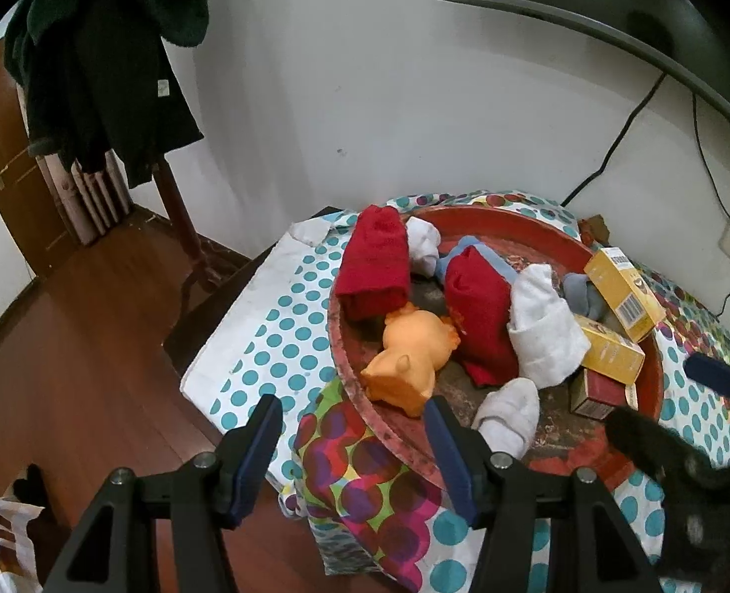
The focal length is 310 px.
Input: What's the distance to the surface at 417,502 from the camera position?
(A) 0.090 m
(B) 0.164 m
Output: B
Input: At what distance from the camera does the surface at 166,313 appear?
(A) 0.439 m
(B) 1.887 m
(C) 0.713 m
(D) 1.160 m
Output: D
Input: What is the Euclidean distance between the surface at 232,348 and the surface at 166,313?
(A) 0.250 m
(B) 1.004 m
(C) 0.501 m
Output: B
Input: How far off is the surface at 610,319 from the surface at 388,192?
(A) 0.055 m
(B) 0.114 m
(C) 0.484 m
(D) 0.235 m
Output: C
